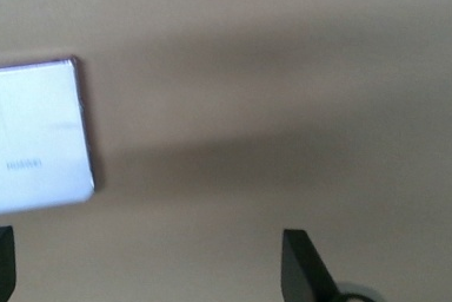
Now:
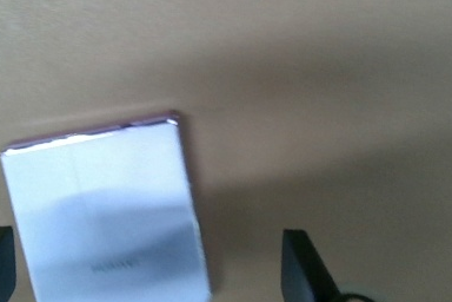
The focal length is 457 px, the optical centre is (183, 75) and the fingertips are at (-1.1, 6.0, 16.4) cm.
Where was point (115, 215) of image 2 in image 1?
[26, 128]
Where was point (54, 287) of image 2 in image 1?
out of view
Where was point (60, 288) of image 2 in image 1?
out of view
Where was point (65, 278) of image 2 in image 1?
out of view
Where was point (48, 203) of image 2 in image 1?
out of view
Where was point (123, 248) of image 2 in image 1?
[30, 152]
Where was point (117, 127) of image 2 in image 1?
[30, 65]
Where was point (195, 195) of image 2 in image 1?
[86, 117]
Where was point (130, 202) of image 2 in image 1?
[36, 119]
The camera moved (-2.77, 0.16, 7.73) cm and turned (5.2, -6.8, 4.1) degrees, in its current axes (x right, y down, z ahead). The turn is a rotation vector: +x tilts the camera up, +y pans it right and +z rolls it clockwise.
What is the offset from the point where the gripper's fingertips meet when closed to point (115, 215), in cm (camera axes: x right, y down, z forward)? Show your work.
Same point in image 1: (26, 128)
Lens distortion: small
Corrected for the turn = (26, 128) rotated by (-5.2, 6.8, -4.1) degrees = (88, 177)
Parallax in y = 177 - 215 = -38 px
Pixels from centre = 177 - 75 = 102 px
Depth = (focal length * move down - pixels from centre * move ahead) / parallax = (457 * 0.16 - 102 * 7.73) / (-38) = (73.12 - 788.46) / (-38) = -715.34 / (-38) = 18.8 cm
Right of the camera = (x - centre x) * depth / focal length = (115 - 183) * 18.8 / 457 = -2.8 cm
Down from the camera = (y - centre y) * depth / focal length = (215 - 75) * 18.8 / 457 = 5.8 cm
From the fingertips = (right, down, depth) - fingertips = (-2.8, 5.8, 18.8) - (-1.1, 6.0, 16.4) = (-1.7, -0.2, 2.4) cm
Between the fingers? no
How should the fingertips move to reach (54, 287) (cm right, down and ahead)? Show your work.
Same point in image 1: out of view, so can't triangulate
Depth: about 19.1 cm
Right of the camera = (x - centre x) * depth / focal length = (54 - 183) * 19.1 / 457 = -5.4 cm
Down from the camera = (y - centre y) * depth / focal length = (287 - 75) * 19.1 / 457 = 8.9 cm
From the fingertips = (right, down, depth) - fingertips = (-5.4, 8.9, 19.1) - (-1.1, 6.0, 16.4) = (-4.3, 2.9, 2.7) cm
Between the fingers? no
